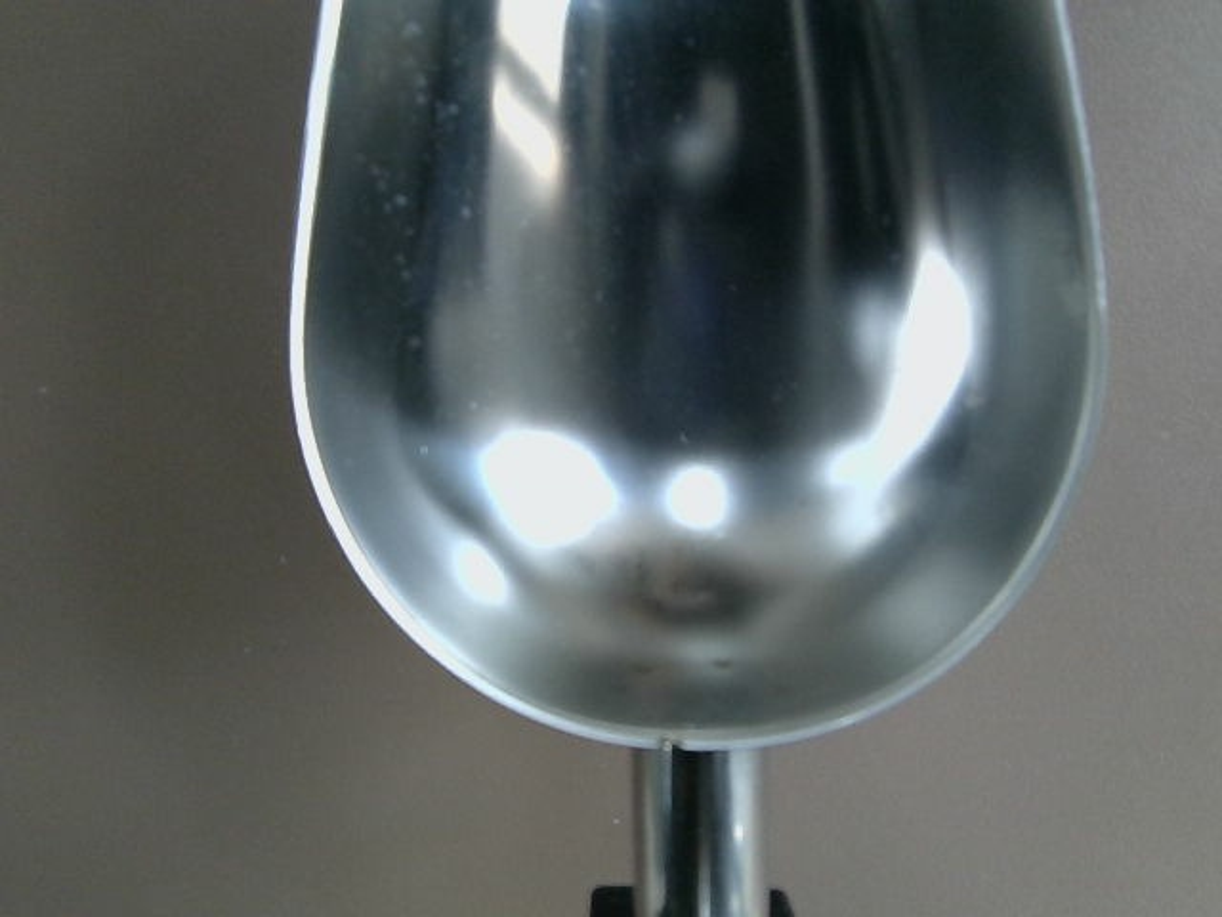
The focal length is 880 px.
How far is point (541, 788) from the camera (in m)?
0.210
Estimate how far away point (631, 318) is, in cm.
14.2
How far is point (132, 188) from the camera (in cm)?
17.7
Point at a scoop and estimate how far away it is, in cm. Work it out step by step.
Position in the image: (697, 306)
Endpoints: (306, 458), (1083, 458)
Span in pixels = 1083 - 306 = 777 px
Actual span ≈ 11.9 cm
Distance = focal length · actual span / span in pixels = 880 · 11.9 / 777 = 13.5 cm
